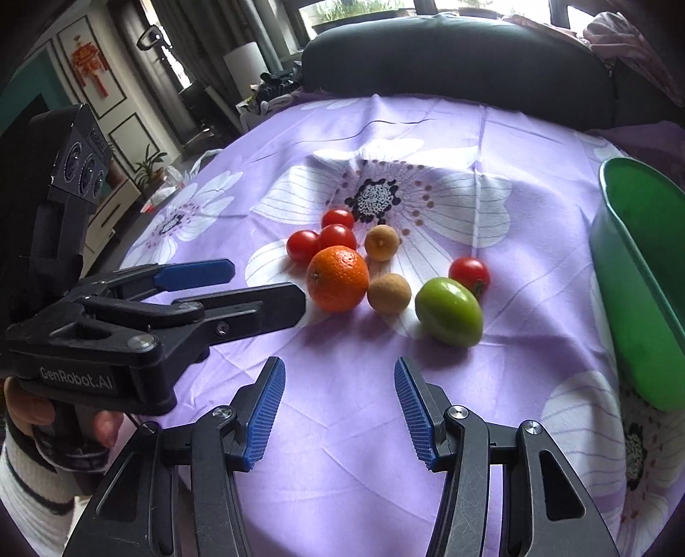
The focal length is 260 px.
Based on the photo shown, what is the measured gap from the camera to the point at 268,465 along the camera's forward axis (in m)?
0.110

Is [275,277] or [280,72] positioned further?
[280,72]

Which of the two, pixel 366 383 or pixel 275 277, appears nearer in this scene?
pixel 366 383

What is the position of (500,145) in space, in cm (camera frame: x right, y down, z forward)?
(19.7, -18.4, 24.5)

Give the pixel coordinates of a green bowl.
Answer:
(642, 274)

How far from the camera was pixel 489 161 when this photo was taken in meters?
0.199

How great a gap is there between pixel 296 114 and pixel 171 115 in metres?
2.148

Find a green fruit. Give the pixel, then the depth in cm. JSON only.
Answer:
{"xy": [449, 310], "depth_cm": 13.2}

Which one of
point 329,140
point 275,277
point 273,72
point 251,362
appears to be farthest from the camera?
point 273,72

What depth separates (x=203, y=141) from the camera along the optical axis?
167.1cm

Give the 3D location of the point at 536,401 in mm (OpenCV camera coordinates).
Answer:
(97, 54, 97)

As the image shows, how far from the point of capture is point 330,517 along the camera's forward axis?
88mm

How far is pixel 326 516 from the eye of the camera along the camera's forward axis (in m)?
0.088

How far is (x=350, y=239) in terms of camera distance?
0.630ft

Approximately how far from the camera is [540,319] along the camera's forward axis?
4.49 inches

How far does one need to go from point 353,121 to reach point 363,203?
25.0 centimetres

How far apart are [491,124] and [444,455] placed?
414 millimetres

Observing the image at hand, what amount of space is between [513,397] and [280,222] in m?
0.223

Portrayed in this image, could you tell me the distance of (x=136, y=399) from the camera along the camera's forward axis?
5.3 cm
